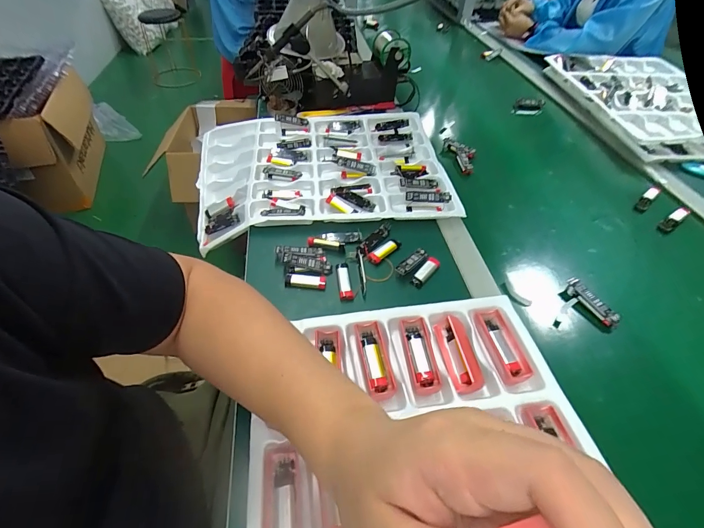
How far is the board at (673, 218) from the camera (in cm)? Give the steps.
Edges: (660, 232), (687, 208)
Real size ≈ 5.9 cm
Size in pixels = √((687 - 660)² + (232 - 208)²) = 36 px
Focal length ≈ 360 px
Distance = focal length × real size / size in pixels = 360 × 5.9 / 36 = 59.0 cm
